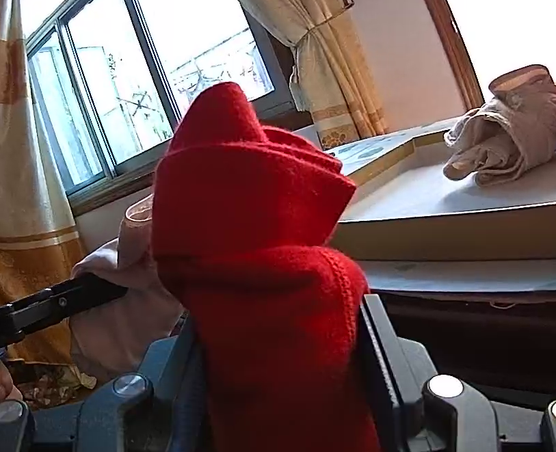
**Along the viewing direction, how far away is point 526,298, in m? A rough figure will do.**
approx. 0.16 meters

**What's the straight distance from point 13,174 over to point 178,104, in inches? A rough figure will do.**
approx. 36 inches

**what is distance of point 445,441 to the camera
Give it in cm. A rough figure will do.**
approx. 7 centimeters

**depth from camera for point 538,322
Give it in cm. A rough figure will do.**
approx. 15 centimeters

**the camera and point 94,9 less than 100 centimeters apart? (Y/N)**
N

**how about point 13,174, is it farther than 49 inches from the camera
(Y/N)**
Y

